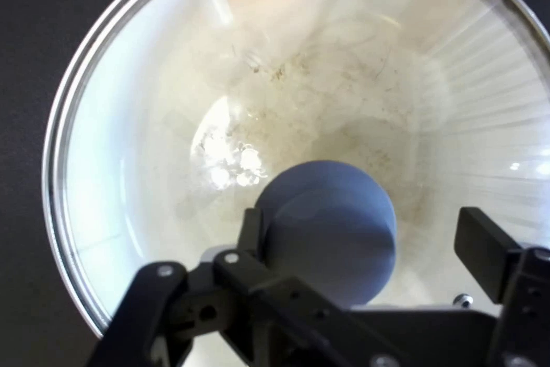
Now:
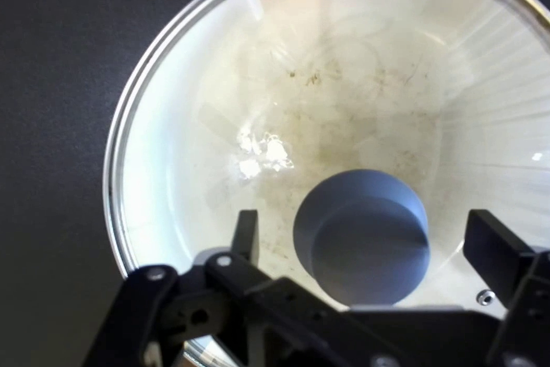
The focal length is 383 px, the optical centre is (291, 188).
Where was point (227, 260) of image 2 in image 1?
on the gripper
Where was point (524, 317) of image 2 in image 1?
on the gripper
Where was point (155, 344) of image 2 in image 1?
on the gripper
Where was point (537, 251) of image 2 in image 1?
on the gripper
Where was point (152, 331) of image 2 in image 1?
on the gripper
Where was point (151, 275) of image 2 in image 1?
on the gripper
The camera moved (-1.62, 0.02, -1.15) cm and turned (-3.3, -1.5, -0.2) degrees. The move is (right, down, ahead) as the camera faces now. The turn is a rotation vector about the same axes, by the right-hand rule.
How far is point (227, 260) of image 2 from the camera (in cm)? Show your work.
Same point in image 1: it moves with the camera, so can't triangulate
Depth ~ 11.6 cm
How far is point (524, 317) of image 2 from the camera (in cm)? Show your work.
Same point in image 1: it moves with the camera, so can't triangulate
Depth ~ 8.4 cm
